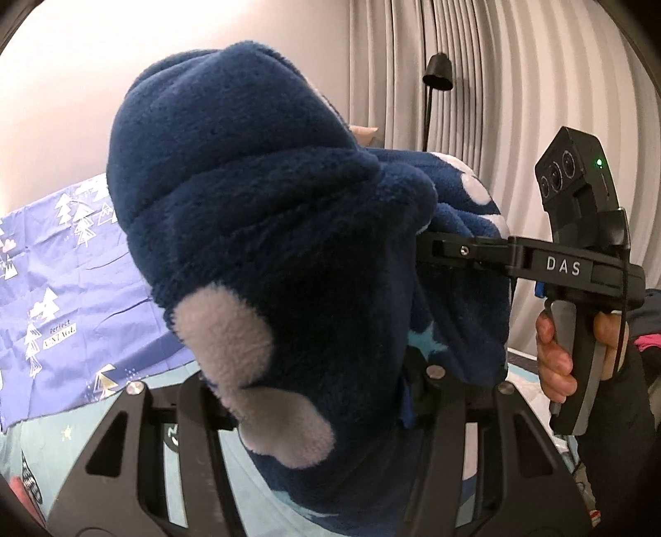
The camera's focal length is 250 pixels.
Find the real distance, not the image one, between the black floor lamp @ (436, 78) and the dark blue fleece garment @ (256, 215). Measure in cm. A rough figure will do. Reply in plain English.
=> Somewhere around 110 cm.
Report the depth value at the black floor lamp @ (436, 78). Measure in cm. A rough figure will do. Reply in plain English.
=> Around 74 cm.
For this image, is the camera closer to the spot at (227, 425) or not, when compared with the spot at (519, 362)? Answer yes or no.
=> yes
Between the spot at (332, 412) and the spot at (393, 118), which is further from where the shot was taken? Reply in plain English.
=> The spot at (393, 118) is the farther one.
